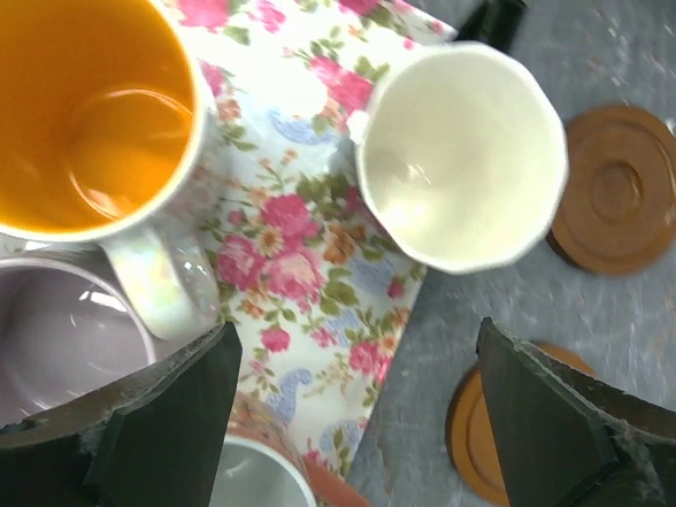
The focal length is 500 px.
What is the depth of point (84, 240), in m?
0.153
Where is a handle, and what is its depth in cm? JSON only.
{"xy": [350, 505], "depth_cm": 25.1}
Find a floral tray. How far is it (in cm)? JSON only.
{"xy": [320, 281], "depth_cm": 28.7}
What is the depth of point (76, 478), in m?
0.064
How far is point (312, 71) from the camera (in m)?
0.278
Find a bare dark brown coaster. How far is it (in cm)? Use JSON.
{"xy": [621, 213], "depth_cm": 32.3}
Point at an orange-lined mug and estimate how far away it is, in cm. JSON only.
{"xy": [48, 98], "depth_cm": 21.2}
